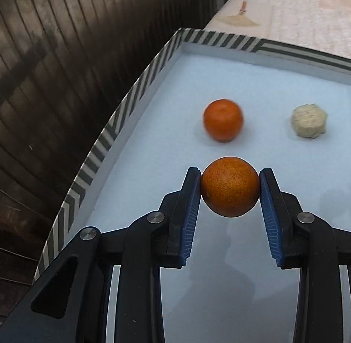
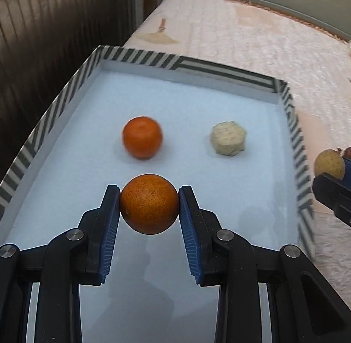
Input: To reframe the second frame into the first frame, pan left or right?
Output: Left
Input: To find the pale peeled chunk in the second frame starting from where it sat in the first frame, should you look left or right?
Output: Left
